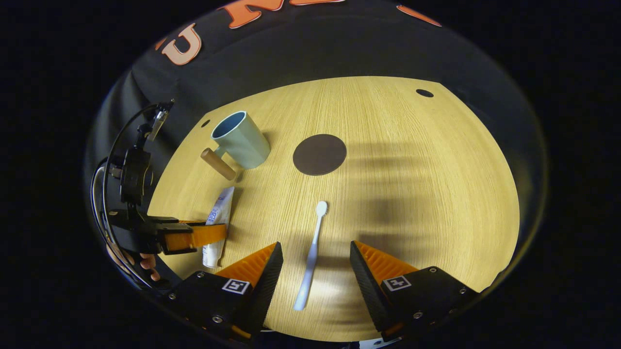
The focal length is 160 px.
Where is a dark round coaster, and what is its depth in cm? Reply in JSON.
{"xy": [320, 153], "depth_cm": 23.8}
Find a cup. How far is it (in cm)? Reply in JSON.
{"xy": [238, 136], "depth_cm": 20.2}
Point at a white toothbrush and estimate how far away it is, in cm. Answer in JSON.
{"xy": [322, 206], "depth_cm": 18.2}
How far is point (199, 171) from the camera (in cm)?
31.7
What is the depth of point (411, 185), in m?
0.175
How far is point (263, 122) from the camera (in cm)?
33.7
